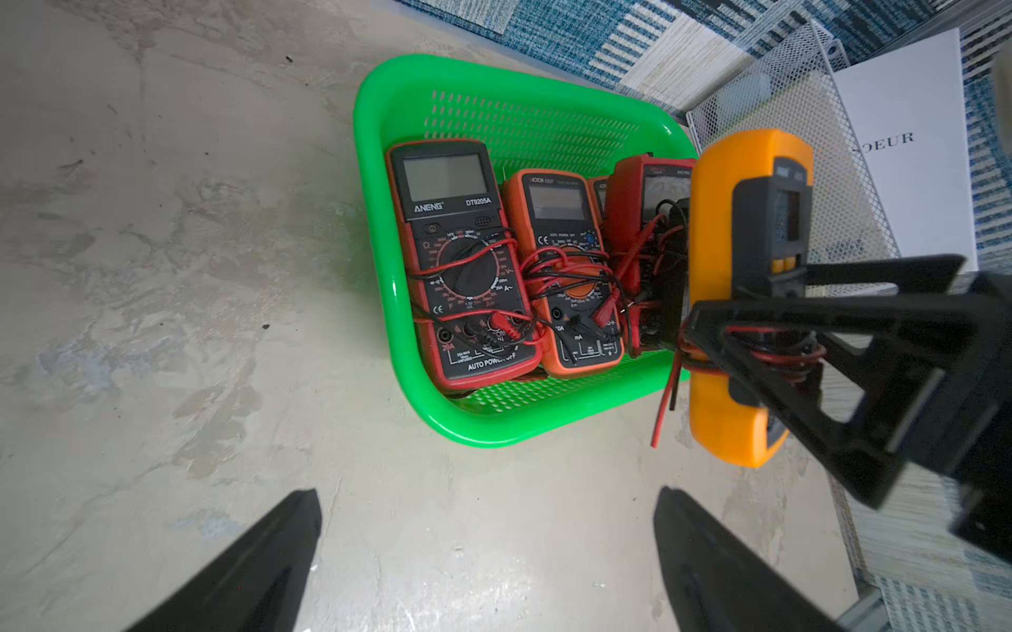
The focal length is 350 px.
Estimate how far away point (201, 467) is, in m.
0.226
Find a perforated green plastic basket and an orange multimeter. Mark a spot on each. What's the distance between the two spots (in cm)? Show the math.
Perforated green plastic basket: at (546, 124), depth ≈ 33.8 cm
Orange multimeter: at (564, 268), depth ≈ 28.5 cm
Offset in the image plane ≈ 13.5 cm
Depth offset = 33.8 - 28.5 = 5.3 cm
Total distance = √(offset in the image plane² + depth offset²) = √(13.5² + 5.3²) = 14.5 cm
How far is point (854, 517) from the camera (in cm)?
55.5
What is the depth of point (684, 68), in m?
0.535
